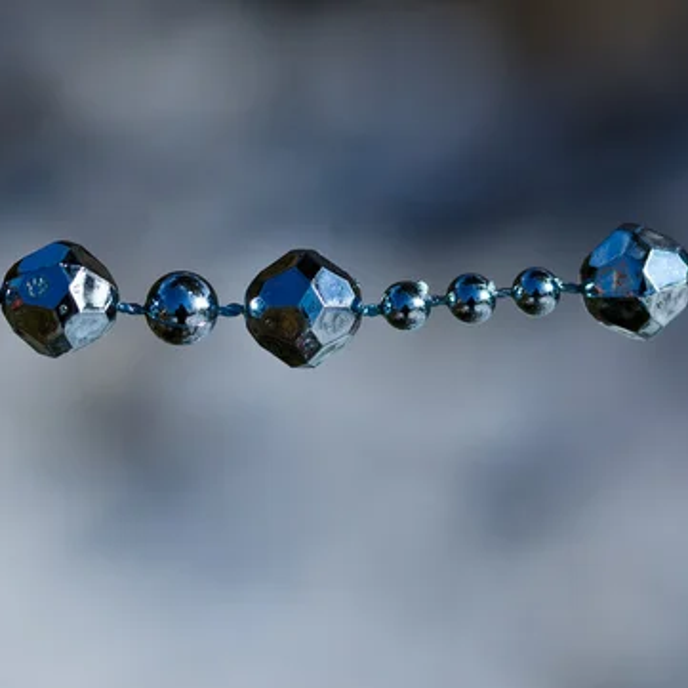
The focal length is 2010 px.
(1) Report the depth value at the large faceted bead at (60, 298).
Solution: 20.1 centimeters
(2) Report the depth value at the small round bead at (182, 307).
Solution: 20.2 centimeters
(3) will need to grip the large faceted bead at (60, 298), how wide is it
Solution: 1.2 centimeters
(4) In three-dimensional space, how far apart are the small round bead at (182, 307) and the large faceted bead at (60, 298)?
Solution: 1.2 centimeters
